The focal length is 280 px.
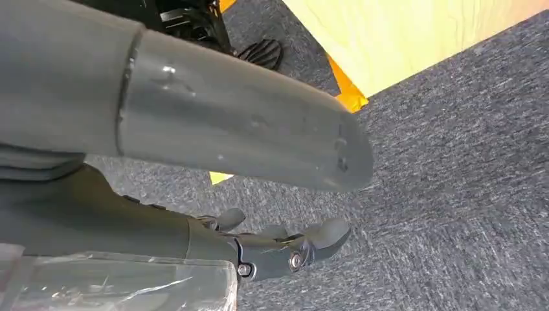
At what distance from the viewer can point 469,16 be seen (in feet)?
1.511

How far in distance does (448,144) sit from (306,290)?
0.471m

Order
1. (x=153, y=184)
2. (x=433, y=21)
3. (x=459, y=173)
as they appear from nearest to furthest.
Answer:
1. (x=433, y=21)
2. (x=459, y=173)
3. (x=153, y=184)

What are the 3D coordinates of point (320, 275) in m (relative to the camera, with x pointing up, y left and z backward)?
(-0.287, -0.112, -0.683)

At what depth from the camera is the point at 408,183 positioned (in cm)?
60.1

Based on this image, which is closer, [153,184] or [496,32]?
[496,32]

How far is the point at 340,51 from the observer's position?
44.5 centimetres

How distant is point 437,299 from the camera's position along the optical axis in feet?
1.844

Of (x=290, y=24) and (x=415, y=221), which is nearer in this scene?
(x=415, y=221)

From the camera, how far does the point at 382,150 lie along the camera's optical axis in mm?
633

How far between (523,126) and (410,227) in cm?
28.1

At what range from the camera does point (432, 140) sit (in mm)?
584

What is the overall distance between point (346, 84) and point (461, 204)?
14.08 inches

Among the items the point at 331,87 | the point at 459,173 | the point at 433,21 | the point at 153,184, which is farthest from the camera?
the point at 153,184

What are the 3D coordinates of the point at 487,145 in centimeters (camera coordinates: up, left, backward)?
(2.3, -41.2, -53.7)

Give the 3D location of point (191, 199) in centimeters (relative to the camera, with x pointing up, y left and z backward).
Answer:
(-13.6, 27.3, -91.4)

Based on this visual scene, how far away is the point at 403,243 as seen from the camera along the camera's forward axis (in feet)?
1.962

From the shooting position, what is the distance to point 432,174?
58.0cm

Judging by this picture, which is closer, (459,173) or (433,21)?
(433,21)

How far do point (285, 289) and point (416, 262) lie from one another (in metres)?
0.330

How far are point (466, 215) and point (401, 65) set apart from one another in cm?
32.3

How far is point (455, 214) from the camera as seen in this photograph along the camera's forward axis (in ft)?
1.820

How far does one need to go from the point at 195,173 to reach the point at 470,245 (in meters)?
0.753
